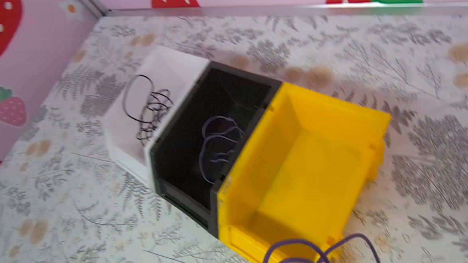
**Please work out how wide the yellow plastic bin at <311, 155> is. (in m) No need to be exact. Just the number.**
0.12

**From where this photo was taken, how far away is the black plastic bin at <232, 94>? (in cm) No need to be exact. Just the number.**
40

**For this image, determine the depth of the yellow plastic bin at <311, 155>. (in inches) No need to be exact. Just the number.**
13

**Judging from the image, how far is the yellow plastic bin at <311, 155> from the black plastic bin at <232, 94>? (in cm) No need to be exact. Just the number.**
15

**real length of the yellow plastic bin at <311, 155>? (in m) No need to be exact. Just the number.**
0.18

